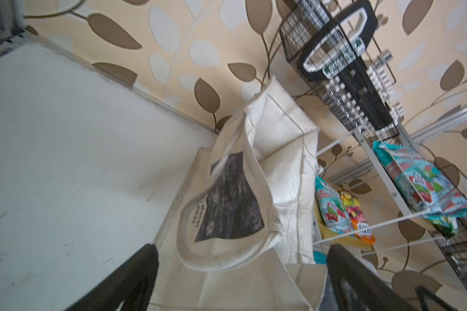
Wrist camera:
(1) Tell me how the hand must move, in its own frame, to be at the strap handle @ 224,262.
(A) 0.02 metres left, then 0.07 metres up, then 0.04 metres forward
(B) 0.02 metres left, then 0.07 metres down, then 0.04 metres forward
Solution: (B) 0.02 metres left, then 0.07 metres down, then 0.04 metres forward
